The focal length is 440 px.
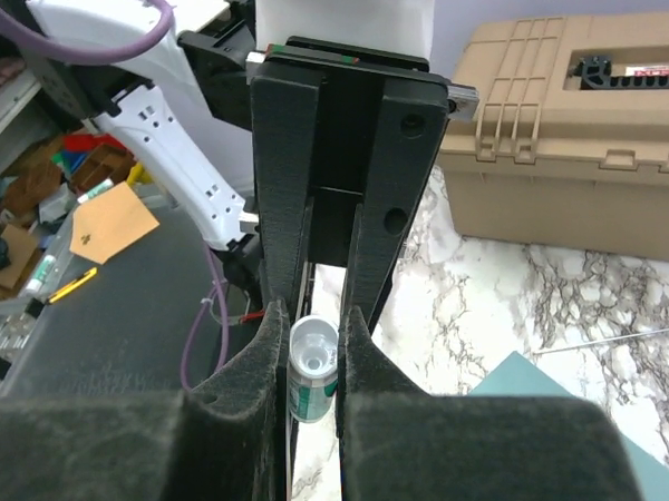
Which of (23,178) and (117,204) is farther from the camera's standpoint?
(23,178)

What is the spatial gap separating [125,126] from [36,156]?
2713mm

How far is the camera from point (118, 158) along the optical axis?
2354mm

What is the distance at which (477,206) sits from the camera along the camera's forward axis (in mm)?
559

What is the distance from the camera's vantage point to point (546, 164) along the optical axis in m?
0.442

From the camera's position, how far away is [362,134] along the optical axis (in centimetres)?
15.6

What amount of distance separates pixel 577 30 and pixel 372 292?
51.2cm

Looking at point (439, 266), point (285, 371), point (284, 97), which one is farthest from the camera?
point (439, 266)

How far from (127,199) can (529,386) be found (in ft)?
2.790

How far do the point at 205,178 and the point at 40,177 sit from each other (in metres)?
2.169

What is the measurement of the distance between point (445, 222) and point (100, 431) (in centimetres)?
65.6

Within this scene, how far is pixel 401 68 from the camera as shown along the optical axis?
142 mm

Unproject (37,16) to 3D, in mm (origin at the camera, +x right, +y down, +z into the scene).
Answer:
(-231, -183, 343)

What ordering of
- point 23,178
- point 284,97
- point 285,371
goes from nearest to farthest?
point 285,371 → point 284,97 → point 23,178

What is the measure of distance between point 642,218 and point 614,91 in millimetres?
148

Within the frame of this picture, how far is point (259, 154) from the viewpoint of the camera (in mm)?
145

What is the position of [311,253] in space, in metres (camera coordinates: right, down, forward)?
(-0.010, 0.001, 0.203)

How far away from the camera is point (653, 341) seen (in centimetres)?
46.4

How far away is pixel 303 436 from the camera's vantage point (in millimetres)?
511

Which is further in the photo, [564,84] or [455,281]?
[455,281]

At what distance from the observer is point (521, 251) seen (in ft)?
1.928

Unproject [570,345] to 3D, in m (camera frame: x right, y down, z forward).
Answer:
(0.268, 0.108, 0.487)

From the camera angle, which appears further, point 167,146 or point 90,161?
point 90,161
